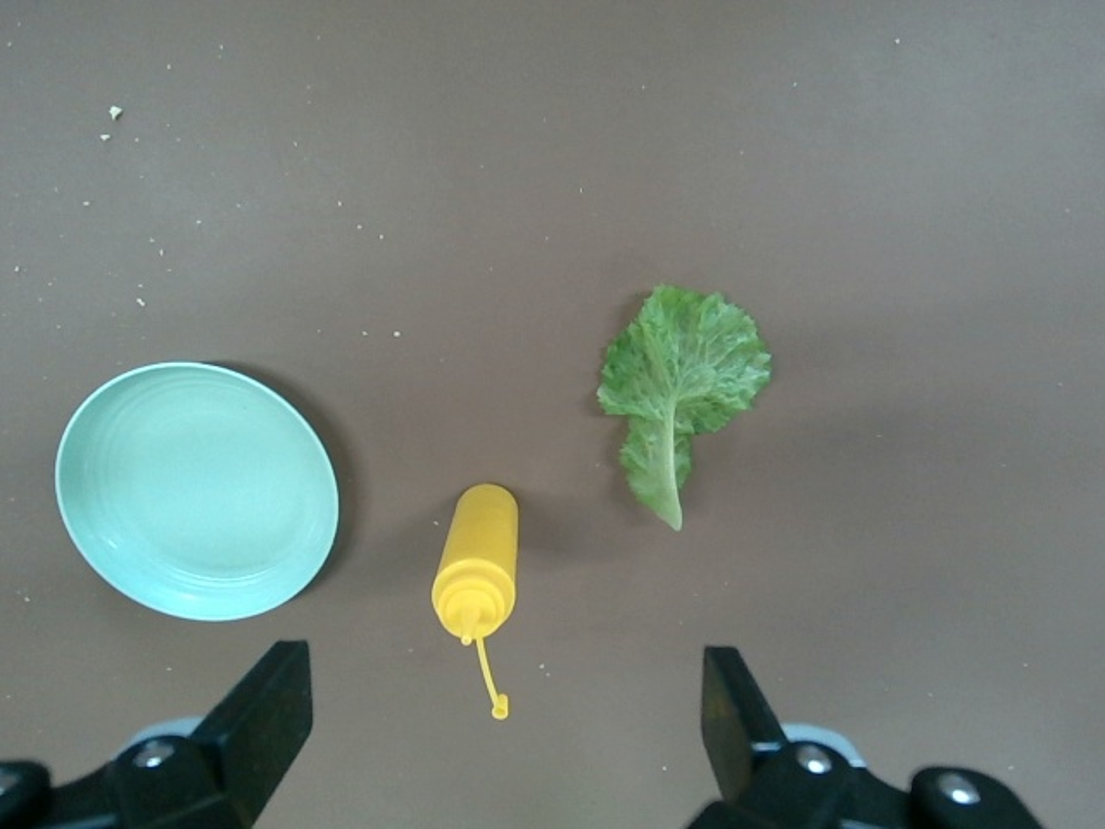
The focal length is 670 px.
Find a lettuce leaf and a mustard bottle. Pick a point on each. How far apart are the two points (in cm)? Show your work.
Lettuce leaf: at (688, 363), depth ≈ 47.5 cm
Mustard bottle: at (473, 586), depth ≈ 36.5 cm
Gap in the image plane ≈ 19.0 cm
Depth gap = 47.5 - 36.5 = 11.0 cm
Straight-line distance = sqrt(gap in the image plane^2 + depth gap^2) = sqrt(19.0^2 + 11.0^2) = 22.0 cm
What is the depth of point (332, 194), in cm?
45.1
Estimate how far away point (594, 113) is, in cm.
44.5
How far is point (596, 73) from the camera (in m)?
0.439
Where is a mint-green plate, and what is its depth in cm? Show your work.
Position in the image: (197, 487)
Edges: (57, 491), (335, 491)
Size in the image = 335 - 57 = 278 px
True size ≈ 19.5 cm
Distance from the camera = focal length * true size / size in the image = 670 * 19.5 / 278 = 47.0 cm
